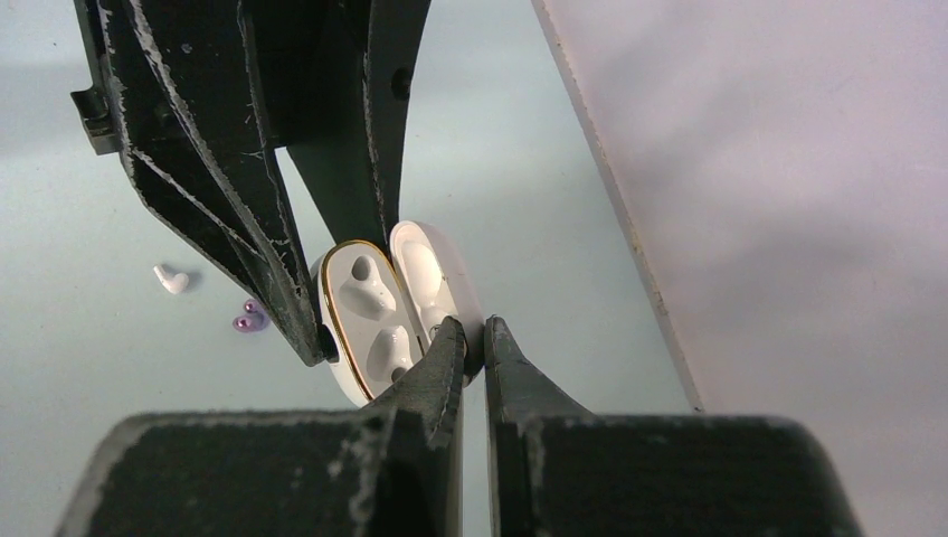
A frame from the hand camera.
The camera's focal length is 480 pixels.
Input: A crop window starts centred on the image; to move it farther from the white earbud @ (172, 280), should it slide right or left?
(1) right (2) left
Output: 1
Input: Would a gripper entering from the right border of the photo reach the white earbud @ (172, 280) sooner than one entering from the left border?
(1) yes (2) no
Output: 2
